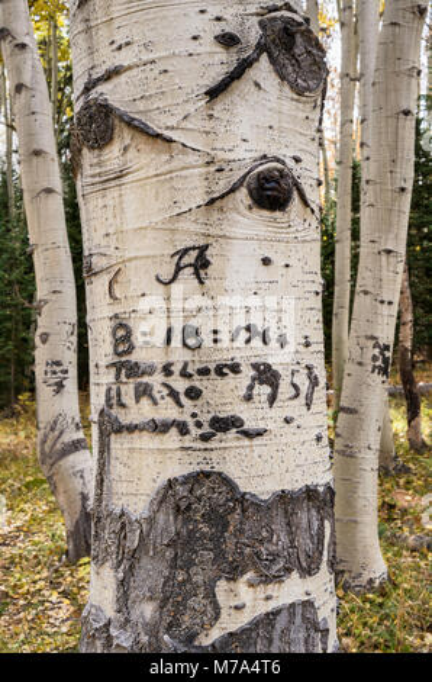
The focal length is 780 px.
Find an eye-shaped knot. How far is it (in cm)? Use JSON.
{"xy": [271, 187], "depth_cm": 101.8}
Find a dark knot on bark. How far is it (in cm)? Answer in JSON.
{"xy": [94, 124], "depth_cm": 105.6}
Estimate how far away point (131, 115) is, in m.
1.027
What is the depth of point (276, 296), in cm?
102.1
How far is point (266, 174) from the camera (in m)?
1.015
